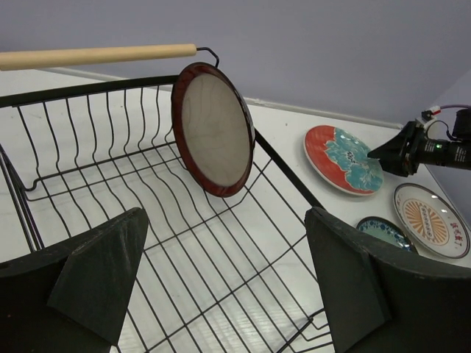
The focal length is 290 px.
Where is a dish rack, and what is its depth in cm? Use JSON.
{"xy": [226, 282], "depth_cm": 42.2}
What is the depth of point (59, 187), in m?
0.434
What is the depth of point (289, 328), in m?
0.416
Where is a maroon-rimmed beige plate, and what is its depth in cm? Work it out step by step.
Pixel: (213, 125)
Opposite edges: (191, 64), (234, 193)
Apparent size = sqrt((234 - 191)**2 + (193 - 64)**2) = 136 px
Real size ~ 19.2 cm
Depth = focal length * real size / apparent size = 290 * 19.2 / 136 = 40.9 cm
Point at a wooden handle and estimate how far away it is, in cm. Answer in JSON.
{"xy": [13, 60], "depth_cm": 29.7}
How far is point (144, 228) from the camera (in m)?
0.149
